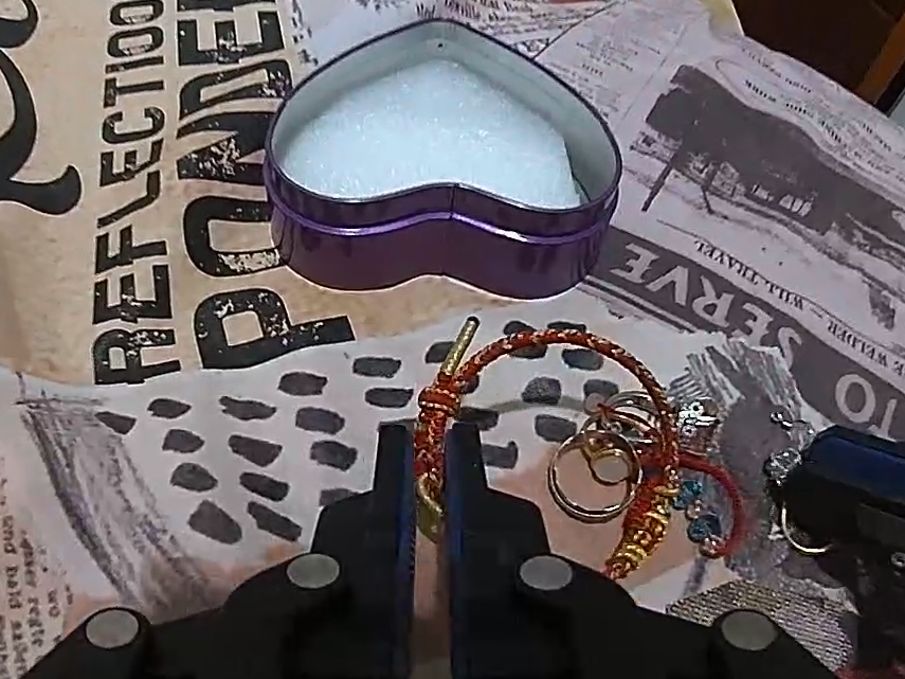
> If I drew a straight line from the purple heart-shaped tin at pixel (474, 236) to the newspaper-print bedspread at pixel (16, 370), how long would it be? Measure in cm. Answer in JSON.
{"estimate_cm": 12.4}
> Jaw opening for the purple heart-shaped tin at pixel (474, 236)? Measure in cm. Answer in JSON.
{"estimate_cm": 10.1}
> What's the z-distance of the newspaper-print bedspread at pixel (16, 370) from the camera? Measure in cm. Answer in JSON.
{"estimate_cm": 13.3}
